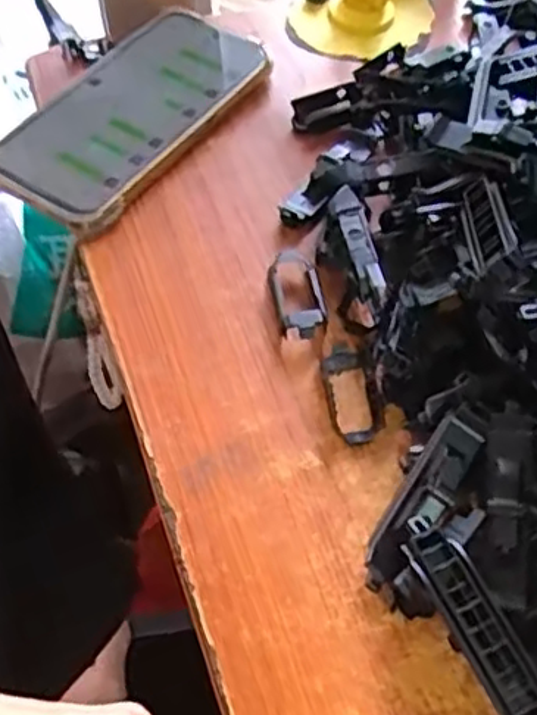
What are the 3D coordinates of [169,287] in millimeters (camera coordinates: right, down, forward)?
(-48, -34, 408)

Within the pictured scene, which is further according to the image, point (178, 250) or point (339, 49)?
point (339, 49)

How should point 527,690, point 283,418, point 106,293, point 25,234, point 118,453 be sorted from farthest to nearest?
point 118,453 > point 25,234 > point 106,293 > point 283,418 > point 527,690

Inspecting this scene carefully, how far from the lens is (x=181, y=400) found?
1.210 ft

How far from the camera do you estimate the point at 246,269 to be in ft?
1.358

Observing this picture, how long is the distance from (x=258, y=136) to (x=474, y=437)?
230 millimetres

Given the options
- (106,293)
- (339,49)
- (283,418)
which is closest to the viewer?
(283,418)

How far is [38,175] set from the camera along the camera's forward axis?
0.430 metres

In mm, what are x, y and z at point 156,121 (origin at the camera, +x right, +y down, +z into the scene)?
(-61, -129, 453)

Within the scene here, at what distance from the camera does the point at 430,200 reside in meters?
0.386

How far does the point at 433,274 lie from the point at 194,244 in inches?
4.92

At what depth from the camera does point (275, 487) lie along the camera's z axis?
34.5cm

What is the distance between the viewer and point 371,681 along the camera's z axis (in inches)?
11.88

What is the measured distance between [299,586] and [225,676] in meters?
0.043

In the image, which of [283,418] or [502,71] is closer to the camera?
[283,418]

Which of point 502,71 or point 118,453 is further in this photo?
point 118,453

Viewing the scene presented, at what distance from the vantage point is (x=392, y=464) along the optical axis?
0.350m

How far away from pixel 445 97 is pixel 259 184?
10.9 centimetres

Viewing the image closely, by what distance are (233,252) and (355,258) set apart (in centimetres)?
7.1

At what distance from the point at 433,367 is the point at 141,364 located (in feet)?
0.433

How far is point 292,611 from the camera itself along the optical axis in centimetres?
31.6

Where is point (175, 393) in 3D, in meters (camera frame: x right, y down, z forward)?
(-0.041, 0.016, 0.371)

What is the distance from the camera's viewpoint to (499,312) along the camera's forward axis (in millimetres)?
329
